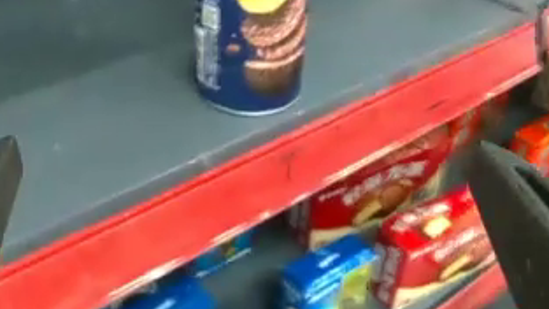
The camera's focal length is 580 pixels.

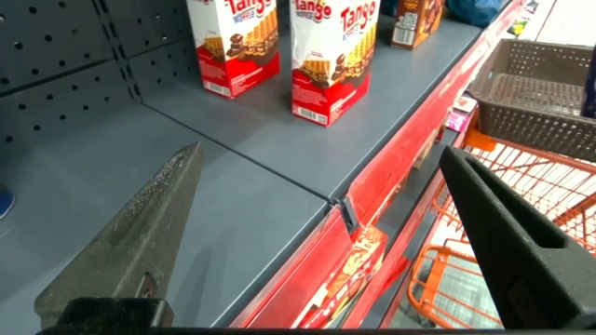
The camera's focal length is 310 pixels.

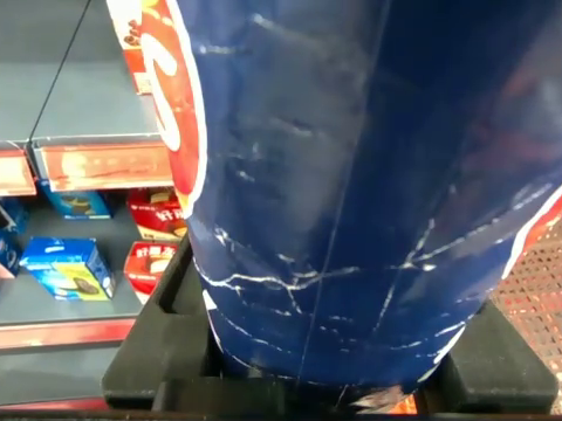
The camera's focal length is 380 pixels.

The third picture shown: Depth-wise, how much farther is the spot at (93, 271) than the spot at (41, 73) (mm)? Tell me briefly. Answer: That's about 207 millimetres.
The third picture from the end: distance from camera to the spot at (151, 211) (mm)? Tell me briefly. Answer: Approximately 276 millimetres.
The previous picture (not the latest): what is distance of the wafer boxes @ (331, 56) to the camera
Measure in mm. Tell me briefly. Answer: Estimated at 281 millimetres.
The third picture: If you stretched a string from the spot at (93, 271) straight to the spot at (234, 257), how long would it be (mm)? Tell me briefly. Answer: About 607 millimetres.
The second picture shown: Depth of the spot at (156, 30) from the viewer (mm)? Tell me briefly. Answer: Around 358 millimetres.
